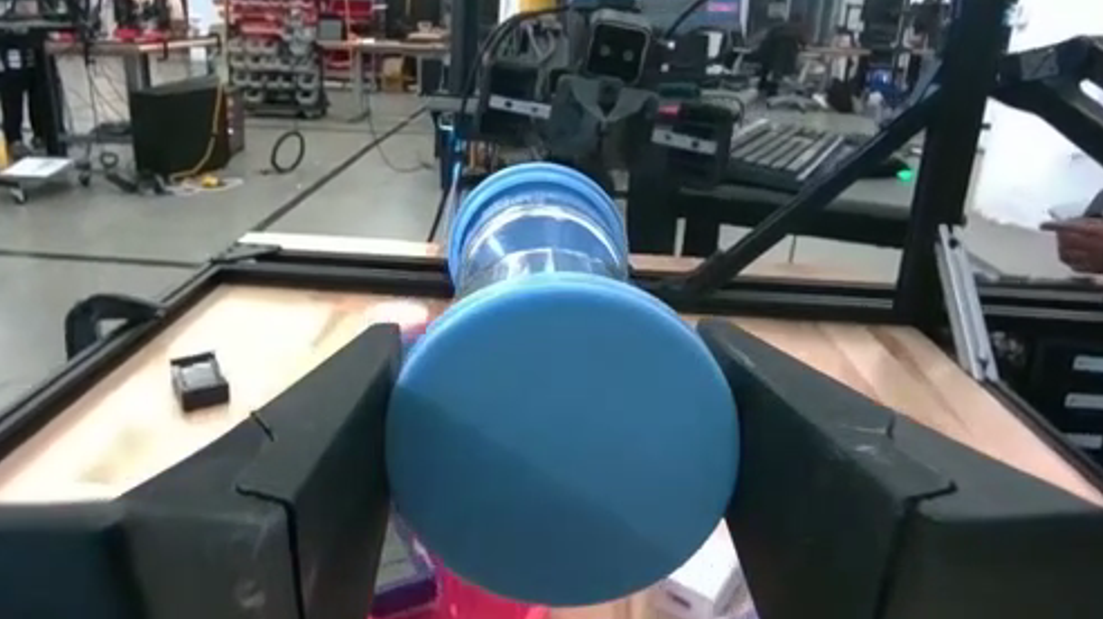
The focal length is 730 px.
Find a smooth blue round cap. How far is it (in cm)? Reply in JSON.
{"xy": [561, 422], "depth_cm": 8.2}
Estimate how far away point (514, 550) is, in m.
0.09
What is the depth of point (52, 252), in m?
3.19
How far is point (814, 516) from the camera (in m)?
0.07
